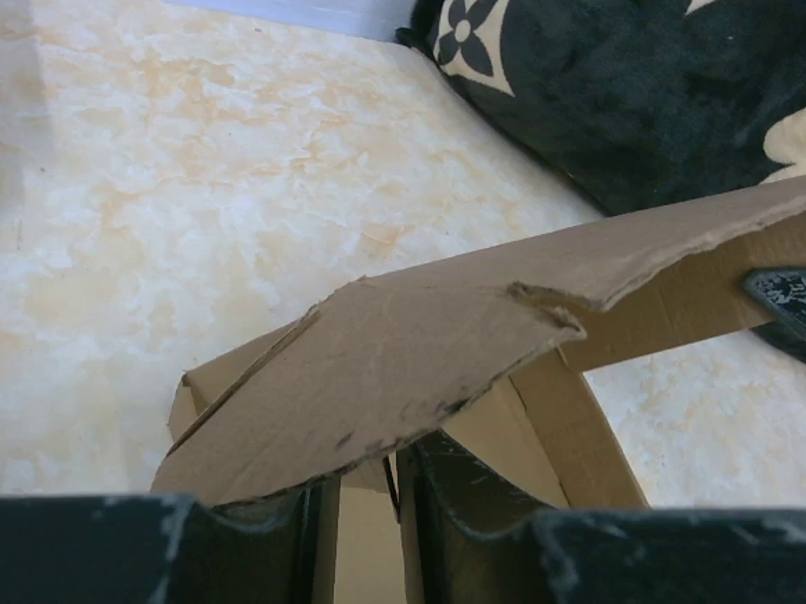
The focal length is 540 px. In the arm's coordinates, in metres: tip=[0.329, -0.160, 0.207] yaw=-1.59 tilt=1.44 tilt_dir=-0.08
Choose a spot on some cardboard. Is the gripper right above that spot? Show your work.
Cardboard: pixel (474, 342)
Spot straight below the gripper: (244, 534)
Gap right in the picture ~ -0.011 m, ignoring height (the point only appears right of the landing spot because of the viewpoint)
Gap up in the picture ~ -0.020 m, ignoring height (the point only appears above the landing spot because of the viewpoint)
Picture right, in the arm's axes = (cos(yaw), sin(yaw)) = (cos(-1.59), sin(-1.59)) = (-0.019, -1.000)
Picture up, in the arm's axes = (-sin(yaw), cos(yaw)) = (1.000, -0.019)
Move = gap right * picture right + gap up * picture up = -0.011 * (-0.019, -1.000) + (-0.020) * (1.000, -0.019) = (-0.020, 0.011) m
Goal = tip + move = (0.329, -0.160) + (-0.020, 0.011) = (0.309, -0.149) m
Distance to move = sqrt((-0.020)**2 + 0.011**2) = 0.023 m
Lined up (within 0.02 m)? 0.023 >= 0.02, so no
